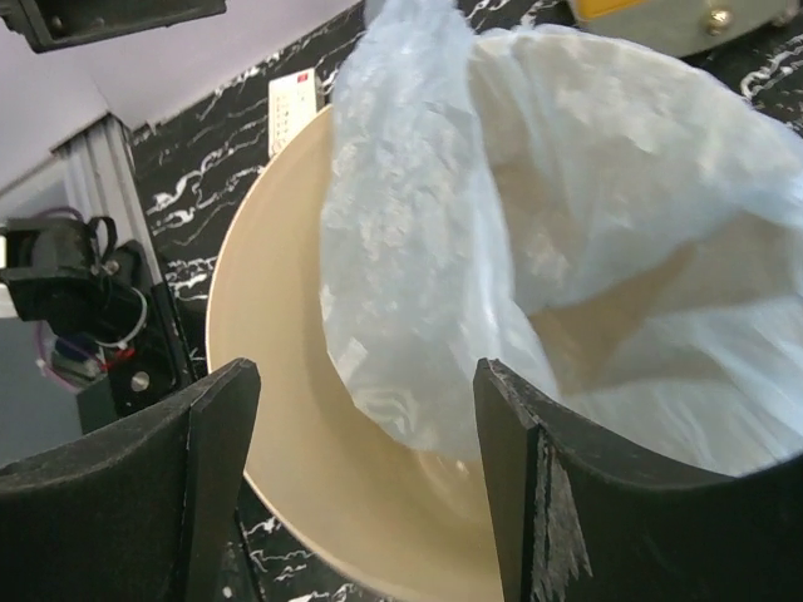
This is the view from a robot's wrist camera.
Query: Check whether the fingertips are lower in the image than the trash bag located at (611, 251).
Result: Yes.
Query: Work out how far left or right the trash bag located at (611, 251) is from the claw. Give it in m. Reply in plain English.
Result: Roughly 0.112 meters right.
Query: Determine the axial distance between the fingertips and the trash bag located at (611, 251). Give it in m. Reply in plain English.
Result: 0.098 meters more.
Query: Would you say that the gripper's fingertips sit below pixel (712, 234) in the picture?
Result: Yes.
